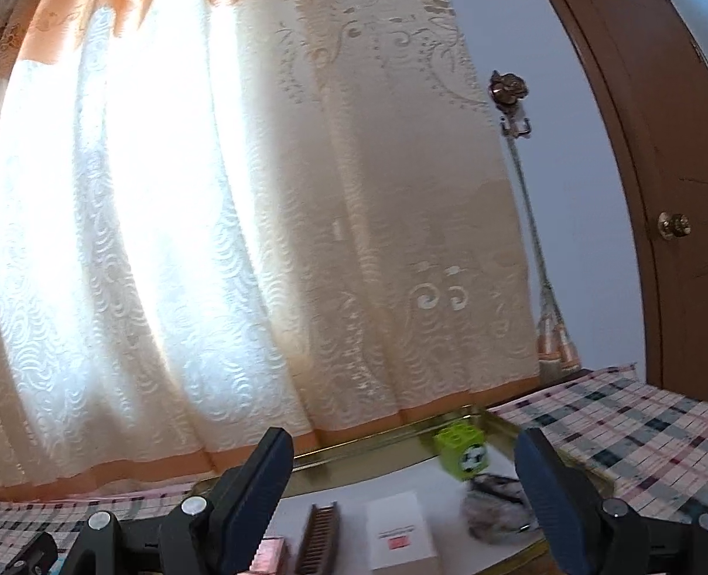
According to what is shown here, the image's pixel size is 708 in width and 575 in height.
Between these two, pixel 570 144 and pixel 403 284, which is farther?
pixel 570 144

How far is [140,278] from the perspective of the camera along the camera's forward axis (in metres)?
0.370

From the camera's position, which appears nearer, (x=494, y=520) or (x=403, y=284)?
(x=494, y=520)

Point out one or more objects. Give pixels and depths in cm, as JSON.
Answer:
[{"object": "brown door", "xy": [686, 168], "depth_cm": 57.6}, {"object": "lime green cube", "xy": [461, 452], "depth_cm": 26.2}, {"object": "brown ladder-like strip", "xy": [320, 543], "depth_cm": 21.1}, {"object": "red label", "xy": [403, 543], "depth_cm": 17.7}]

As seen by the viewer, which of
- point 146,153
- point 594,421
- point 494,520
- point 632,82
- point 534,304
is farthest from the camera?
point 632,82

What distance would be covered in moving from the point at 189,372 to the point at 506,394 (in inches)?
15.80

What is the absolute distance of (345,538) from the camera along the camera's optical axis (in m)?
0.225

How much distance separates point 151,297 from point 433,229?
1.096ft

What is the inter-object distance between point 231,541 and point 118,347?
385mm

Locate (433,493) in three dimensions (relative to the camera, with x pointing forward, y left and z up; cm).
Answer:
(25.9, -6.3, -17.1)

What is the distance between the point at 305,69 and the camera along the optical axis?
1.222 feet

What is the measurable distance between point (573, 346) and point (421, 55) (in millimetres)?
477

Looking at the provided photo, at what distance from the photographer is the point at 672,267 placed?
55.4 centimetres

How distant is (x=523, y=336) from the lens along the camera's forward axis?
430 millimetres

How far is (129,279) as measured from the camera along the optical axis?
35.9cm

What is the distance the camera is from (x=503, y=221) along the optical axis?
41.6cm

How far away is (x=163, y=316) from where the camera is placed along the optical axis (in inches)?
14.68

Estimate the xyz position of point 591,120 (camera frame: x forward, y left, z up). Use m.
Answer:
(0.533, -0.439, 0.347)
